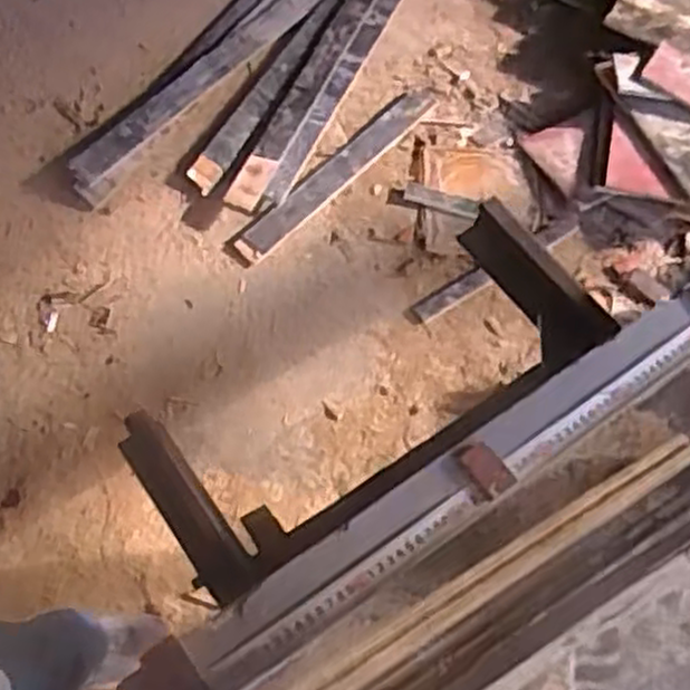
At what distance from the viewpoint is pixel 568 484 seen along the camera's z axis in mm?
808

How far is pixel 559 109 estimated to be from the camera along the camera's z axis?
6.358 feet

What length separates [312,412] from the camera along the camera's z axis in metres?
1.59

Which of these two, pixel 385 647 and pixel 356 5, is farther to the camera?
pixel 356 5

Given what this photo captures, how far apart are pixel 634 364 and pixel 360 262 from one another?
3.266ft

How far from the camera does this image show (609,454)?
0.82m

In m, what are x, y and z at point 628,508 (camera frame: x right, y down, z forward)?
(0.233, 0.135, 0.732)

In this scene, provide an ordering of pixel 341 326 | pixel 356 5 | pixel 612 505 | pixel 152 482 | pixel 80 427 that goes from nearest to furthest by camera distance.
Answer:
pixel 612 505 → pixel 152 482 → pixel 80 427 → pixel 341 326 → pixel 356 5

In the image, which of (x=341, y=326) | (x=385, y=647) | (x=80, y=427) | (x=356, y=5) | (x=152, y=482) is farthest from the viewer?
(x=356, y=5)

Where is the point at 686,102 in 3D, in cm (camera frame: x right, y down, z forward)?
(71.2, -51.2, 183.5)

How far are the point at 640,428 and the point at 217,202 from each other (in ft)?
3.60

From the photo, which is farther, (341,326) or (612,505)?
(341,326)

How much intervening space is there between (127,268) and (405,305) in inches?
22.13

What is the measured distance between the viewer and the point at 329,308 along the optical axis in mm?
1688

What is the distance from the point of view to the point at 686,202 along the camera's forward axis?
180.6 centimetres

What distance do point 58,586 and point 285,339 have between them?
0.61 m

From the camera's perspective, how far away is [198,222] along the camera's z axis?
1.71m

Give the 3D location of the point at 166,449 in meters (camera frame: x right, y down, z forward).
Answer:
(-0.176, 0.103, 0.822)

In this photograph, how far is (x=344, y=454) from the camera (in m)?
1.57

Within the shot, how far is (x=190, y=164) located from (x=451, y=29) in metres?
0.77

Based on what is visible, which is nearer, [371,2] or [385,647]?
[385,647]

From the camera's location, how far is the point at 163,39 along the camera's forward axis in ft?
6.05

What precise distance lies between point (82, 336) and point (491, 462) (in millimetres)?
1061
